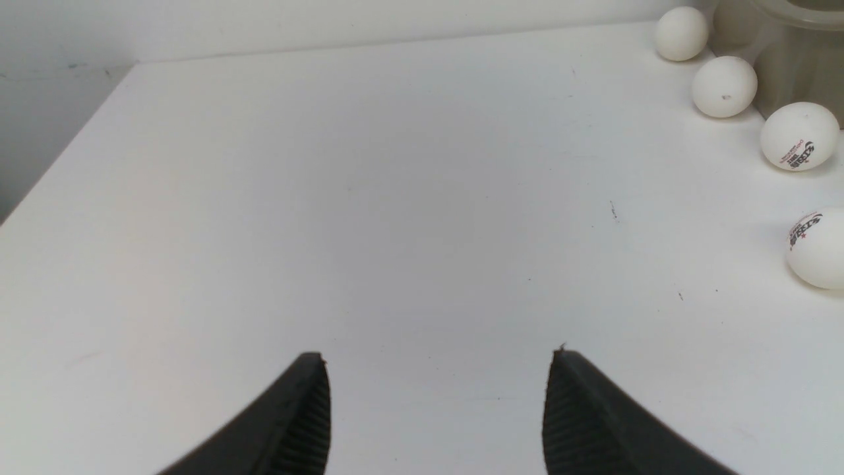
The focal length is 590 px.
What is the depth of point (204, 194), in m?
0.415
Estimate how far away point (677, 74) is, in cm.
46.8
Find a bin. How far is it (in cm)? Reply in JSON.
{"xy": [791, 59], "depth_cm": 35.1}
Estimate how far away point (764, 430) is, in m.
0.250
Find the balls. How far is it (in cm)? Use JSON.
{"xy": [798, 136], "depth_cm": 34.7}
